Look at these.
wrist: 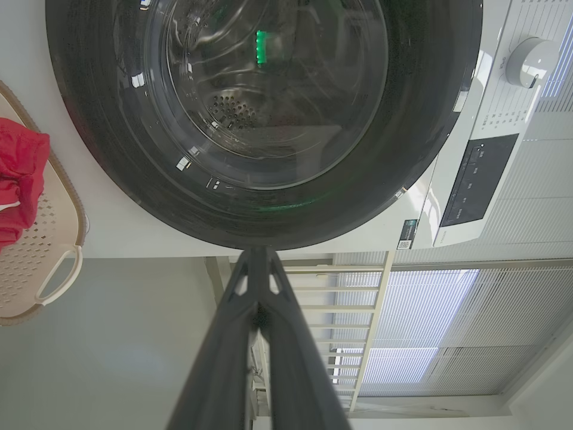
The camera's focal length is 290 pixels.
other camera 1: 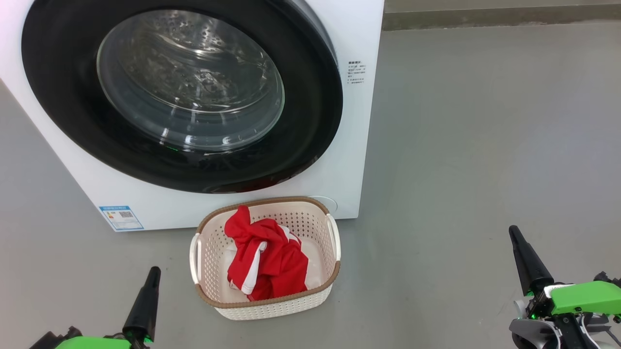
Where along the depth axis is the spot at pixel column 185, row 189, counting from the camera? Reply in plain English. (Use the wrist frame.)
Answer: The depth of the spot at pixel column 185, row 189 is 0.399 metres.
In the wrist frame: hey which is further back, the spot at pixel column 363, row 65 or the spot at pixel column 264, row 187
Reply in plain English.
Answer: From the camera's viewpoint, the farther of the spot at pixel column 363, row 65 and the spot at pixel column 264, row 187 is the spot at pixel column 264, row 187.
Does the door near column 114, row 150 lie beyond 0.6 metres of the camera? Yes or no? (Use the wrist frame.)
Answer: no
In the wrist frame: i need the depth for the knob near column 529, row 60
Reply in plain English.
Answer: The knob near column 529, row 60 lies at roughly 0.350 metres from the camera.
